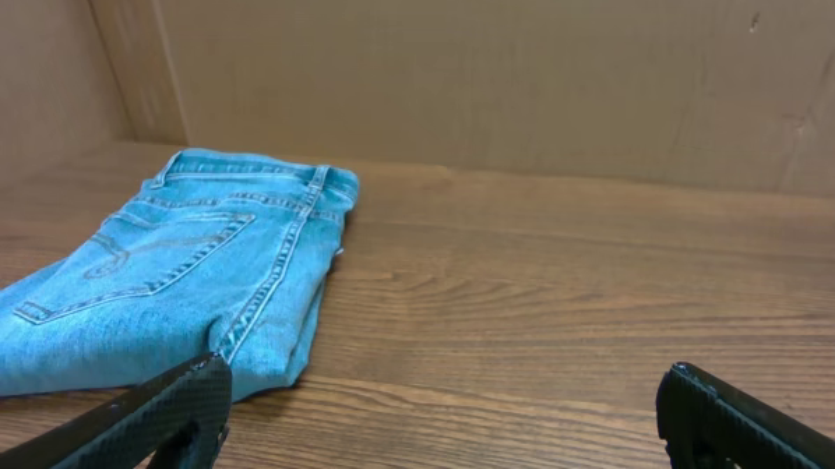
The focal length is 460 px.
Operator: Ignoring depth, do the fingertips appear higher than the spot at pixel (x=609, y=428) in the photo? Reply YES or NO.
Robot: YES
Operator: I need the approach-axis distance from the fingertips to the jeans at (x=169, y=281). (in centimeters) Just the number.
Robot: 17.9
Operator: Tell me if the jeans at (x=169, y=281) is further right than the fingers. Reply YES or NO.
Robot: NO
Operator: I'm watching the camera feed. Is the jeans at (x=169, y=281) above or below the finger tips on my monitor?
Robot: above
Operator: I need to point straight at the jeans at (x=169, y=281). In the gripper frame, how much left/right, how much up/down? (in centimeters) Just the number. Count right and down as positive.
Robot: [-18.5, 9.7]
